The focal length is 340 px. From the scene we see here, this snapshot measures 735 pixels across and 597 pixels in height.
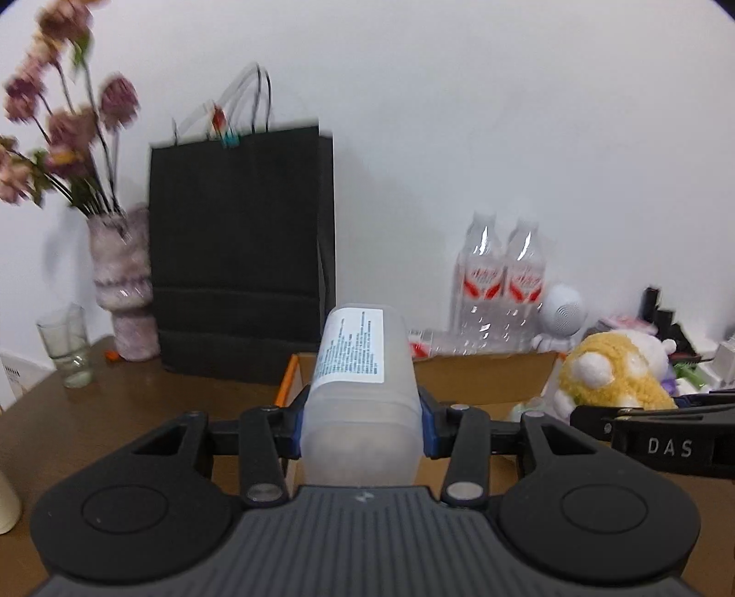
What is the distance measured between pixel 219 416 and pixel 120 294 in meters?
0.252

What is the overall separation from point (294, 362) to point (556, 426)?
0.997 feet

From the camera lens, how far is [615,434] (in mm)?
114

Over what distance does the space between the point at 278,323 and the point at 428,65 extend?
1.387ft

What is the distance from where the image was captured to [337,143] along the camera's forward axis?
454mm

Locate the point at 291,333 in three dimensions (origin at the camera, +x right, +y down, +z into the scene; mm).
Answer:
(-94, 33, 423)

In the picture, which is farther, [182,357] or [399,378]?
[182,357]

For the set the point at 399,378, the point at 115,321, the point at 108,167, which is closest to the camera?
the point at 399,378

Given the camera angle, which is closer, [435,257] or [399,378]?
[399,378]

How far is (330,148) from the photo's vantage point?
0.439 m

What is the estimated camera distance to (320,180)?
0.367m

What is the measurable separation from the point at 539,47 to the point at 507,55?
0.212 ft

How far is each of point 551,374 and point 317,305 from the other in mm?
302

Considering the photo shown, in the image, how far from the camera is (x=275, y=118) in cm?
44.5

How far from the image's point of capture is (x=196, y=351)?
44.2 cm

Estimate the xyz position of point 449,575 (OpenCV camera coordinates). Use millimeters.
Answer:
(12, 40, 38)

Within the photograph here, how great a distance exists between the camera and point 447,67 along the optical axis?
15.81 inches

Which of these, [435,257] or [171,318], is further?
[435,257]

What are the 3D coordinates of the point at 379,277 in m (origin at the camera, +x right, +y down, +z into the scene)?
(0.021, -0.045, 0.518)

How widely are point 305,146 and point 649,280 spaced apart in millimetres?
628

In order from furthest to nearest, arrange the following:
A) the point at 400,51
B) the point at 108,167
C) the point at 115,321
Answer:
1. the point at 115,321
2. the point at 400,51
3. the point at 108,167

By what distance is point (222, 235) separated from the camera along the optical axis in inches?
15.51

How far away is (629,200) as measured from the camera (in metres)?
0.439
